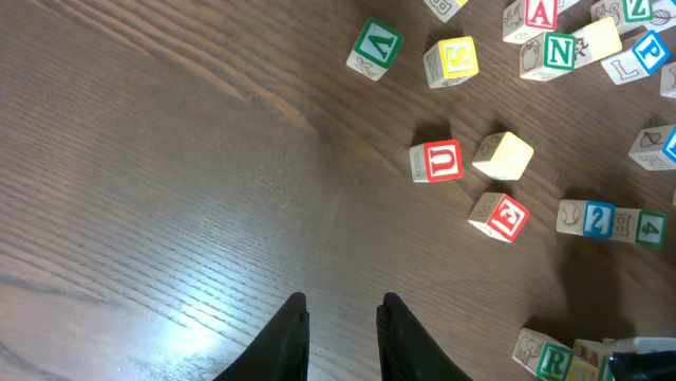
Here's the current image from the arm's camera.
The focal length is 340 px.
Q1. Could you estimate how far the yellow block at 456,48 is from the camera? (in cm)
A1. 26.6

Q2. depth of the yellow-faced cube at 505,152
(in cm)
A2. 27.4

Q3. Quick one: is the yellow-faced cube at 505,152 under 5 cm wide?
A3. Yes.

